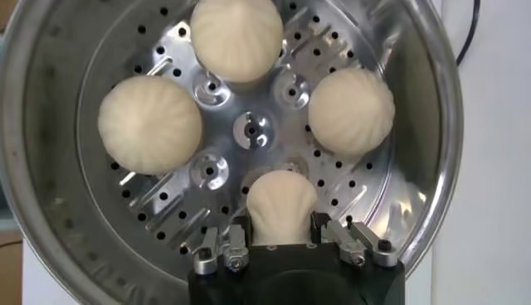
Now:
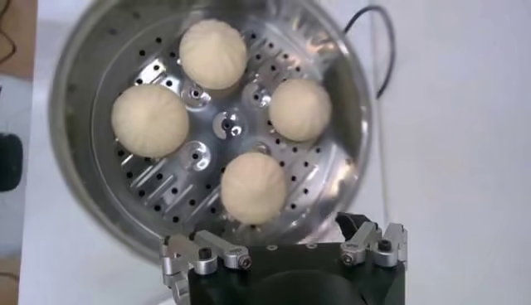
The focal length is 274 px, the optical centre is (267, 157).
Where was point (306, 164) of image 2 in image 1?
[352, 184]
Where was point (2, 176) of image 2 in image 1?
hidden
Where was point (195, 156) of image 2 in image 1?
[209, 170]
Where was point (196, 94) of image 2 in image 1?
[212, 87]
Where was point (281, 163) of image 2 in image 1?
[320, 183]
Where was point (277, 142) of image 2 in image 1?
[316, 154]
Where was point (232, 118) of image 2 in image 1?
[259, 121]
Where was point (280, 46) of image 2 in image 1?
[327, 21]
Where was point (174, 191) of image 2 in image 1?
[182, 215]
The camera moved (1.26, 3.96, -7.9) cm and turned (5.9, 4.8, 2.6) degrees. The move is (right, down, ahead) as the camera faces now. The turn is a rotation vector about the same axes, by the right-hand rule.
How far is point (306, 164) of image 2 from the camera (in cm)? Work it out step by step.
Same point in image 1: (352, 184)
Lens distortion: small
With the camera's turn undone = (352, 184) rotated by (-5.9, -4.8, -2.6) degrees = (330, 209)
Disparity in y = 209 - 164 = 45 px
Pixels from centre = 209 - 157 = 52 px
Depth = (focal length × move down - pixels from centre × move ahead) / disparity = (274 × 3.96 - 52 × (-7.9)) / 45 = (1085.04 - (-410.8)) / 45 = 1495.84 / 45 = 33.2 cm
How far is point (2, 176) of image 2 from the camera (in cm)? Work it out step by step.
Same point in image 1: hidden, so can't triangulate
Estimated depth ≈ 76.6 cm
